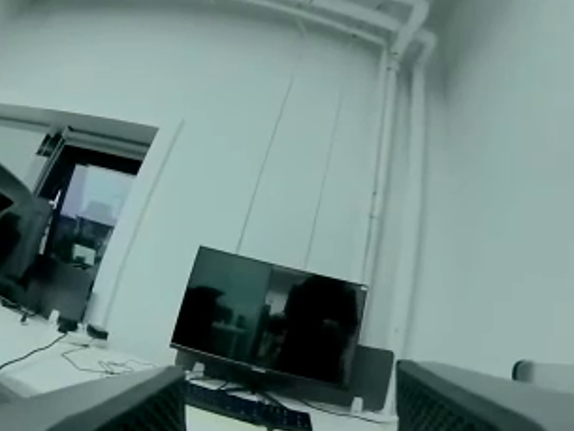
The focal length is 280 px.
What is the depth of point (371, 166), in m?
1.337
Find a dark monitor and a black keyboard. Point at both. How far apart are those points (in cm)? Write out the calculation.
Dark monitor: pixel (266, 319), depth ≈ 91.9 cm
Black keyboard: pixel (253, 411), depth ≈ 70.2 cm
Offset across the image ≈ 20.6 cm
Depth offset = 91.9 − 70.2 = 21.7 cm
Distance = √(offset across the image² + depth offset²) = √(20.6² + 21.7²) = 29.9 cm
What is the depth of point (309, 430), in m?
0.662
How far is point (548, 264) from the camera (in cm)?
75.4
